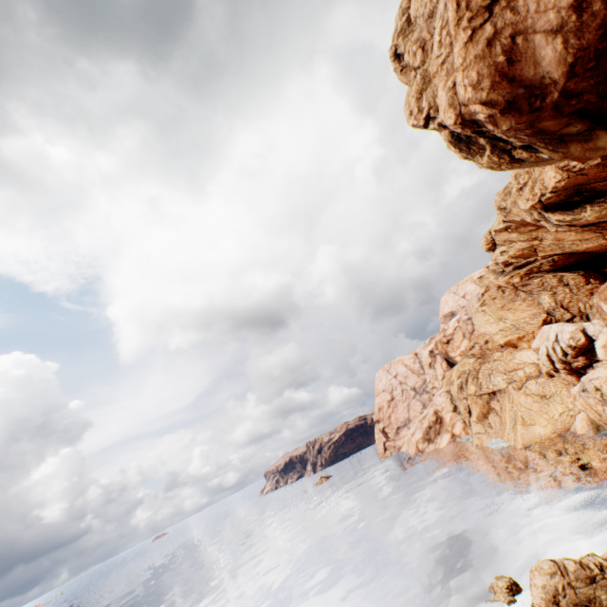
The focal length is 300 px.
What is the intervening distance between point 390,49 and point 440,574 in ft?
152

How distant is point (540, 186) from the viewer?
3161 centimetres

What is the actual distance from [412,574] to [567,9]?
40746mm

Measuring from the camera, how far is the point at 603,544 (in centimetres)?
2128

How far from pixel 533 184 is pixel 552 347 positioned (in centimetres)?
2838

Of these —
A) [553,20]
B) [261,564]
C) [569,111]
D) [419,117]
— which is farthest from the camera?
[261,564]

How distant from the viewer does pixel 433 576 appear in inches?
1072

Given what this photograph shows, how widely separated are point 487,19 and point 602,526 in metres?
34.0

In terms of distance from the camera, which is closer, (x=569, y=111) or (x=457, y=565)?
(x=569, y=111)

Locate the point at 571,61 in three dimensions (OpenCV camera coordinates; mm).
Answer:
(9807, -8870, 11109)

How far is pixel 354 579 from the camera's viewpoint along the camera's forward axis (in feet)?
110

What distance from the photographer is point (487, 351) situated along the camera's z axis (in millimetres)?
70438

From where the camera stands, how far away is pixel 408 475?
210 feet

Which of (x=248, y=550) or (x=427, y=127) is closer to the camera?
(x=427, y=127)

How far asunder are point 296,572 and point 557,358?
1976 inches

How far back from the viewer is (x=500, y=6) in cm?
1198

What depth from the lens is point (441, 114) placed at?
16391 mm

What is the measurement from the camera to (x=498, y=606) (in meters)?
20.6

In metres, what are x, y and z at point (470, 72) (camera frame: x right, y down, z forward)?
(7.42, -10.24, 13.45)

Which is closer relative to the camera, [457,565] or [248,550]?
[457,565]

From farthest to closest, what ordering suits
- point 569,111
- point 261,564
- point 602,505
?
point 261,564
point 602,505
point 569,111

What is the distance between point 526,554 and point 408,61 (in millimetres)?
37612

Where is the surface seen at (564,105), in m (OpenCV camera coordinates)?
(10.75, -8.13, 12.48)
